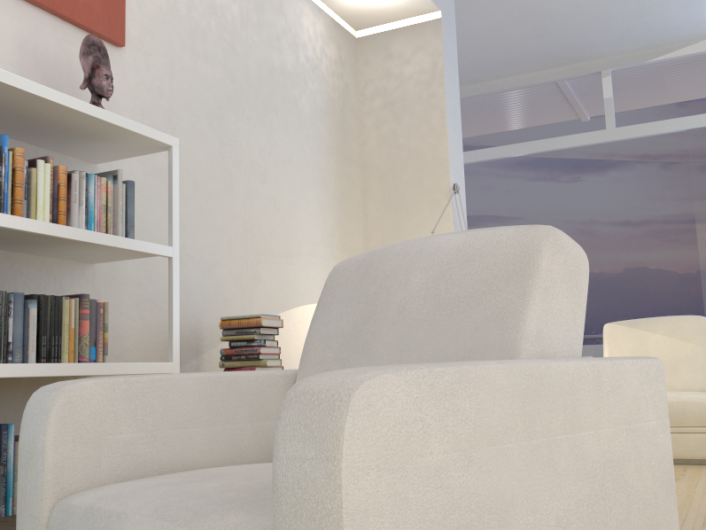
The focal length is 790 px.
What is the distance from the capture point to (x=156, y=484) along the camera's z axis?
1370 millimetres

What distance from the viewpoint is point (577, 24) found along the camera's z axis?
277 inches

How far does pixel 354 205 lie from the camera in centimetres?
588

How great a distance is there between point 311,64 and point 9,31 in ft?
8.64

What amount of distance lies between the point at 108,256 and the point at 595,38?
5.69m

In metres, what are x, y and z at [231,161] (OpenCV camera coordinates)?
(-0.69, -0.59, 4.44)

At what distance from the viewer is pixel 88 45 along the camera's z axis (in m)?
3.15

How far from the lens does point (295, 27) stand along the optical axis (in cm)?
528

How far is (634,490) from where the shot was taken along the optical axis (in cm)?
131

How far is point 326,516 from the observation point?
2.87ft

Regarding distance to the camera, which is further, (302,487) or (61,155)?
(61,155)

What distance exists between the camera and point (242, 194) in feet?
14.8

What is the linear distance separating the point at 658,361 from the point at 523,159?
39.3 feet

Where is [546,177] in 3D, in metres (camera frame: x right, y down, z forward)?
(3.24, -1.46, 13.13)

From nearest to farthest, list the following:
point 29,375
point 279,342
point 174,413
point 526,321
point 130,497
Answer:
point 130,497, point 526,321, point 174,413, point 29,375, point 279,342

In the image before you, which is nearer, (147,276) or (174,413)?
(174,413)

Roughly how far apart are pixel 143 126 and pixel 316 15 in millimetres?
2858

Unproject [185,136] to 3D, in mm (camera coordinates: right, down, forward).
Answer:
(-872, -667, 4074)

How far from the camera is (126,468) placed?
1.52 m

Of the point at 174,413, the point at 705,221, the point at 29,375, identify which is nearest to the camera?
the point at 174,413

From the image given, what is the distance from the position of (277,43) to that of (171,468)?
391 cm

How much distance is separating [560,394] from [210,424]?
0.79 meters

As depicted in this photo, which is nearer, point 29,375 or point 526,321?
point 526,321
